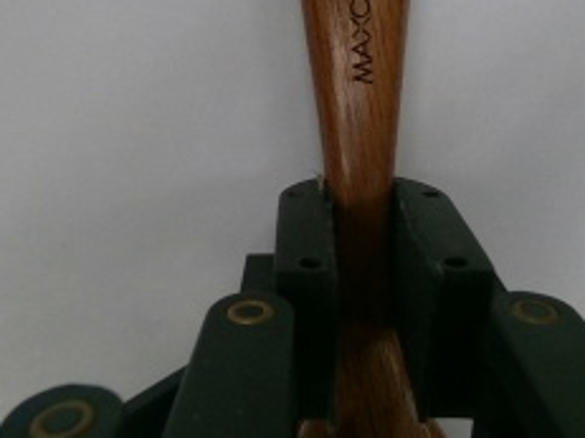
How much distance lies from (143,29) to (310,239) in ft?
0.195

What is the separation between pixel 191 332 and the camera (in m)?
0.112

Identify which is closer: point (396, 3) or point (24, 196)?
point (396, 3)

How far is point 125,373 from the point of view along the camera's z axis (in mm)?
112

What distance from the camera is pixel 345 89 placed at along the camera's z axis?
0.290 feet

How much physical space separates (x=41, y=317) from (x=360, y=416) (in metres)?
0.066

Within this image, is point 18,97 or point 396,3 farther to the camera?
point 18,97

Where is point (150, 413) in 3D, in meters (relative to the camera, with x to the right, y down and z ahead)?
(-0.017, 0.024, 0.068)

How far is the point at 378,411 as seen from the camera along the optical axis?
95 mm

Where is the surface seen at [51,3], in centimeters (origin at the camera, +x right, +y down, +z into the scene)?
(-4.8, -4.3, 10.9)

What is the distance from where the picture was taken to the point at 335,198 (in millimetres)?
92

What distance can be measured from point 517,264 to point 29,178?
0.332 ft

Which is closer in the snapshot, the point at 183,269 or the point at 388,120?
the point at 388,120

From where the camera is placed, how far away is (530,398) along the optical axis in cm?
5.9

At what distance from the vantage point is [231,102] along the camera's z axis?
0.111m

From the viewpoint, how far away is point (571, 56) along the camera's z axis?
0.112 metres

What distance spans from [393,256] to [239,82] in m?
0.047

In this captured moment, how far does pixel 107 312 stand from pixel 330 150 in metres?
0.057

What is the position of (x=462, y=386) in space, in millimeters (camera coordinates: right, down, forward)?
(25, 24, 81)

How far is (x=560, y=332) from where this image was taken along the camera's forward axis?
0.219ft

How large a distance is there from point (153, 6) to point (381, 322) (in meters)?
0.076
